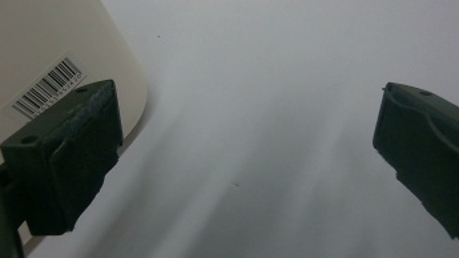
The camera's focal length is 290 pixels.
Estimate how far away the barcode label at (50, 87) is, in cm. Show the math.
Real span ≈ 2.8 cm
Endpoints: (16, 116), (77, 65)
Span in pixels = √((77 − 16)² + (116 − 65)²) = 80 px
Depth = focal length × real span ÷ span in pixels = 290 × 2.8 ÷ 80 = 10.2 cm
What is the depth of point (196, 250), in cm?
11.5
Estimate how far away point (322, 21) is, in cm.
17.3
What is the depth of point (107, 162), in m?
0.086
